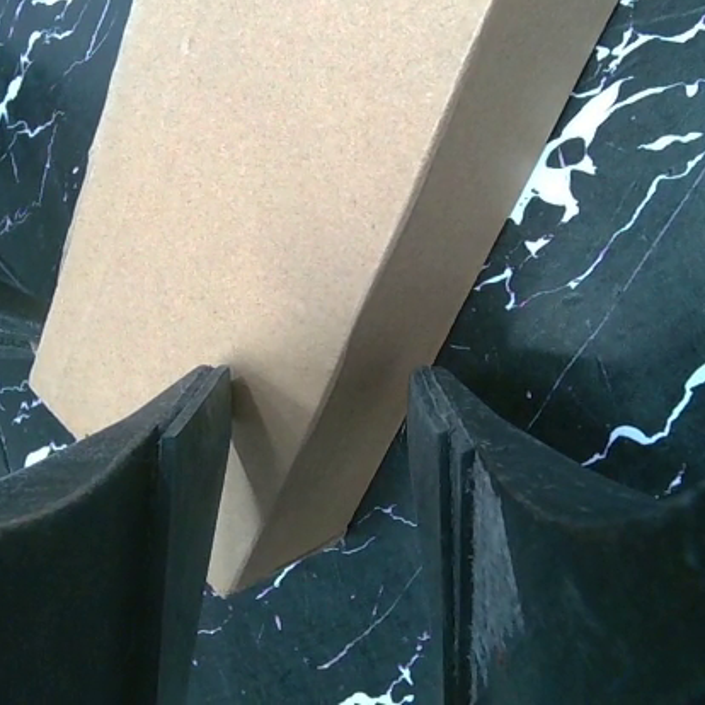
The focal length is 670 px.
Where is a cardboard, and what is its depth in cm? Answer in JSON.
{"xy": [348, 67], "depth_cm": 13.3}
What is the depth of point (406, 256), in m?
0.14
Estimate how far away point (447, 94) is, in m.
0.12
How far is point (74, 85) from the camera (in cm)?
28.4
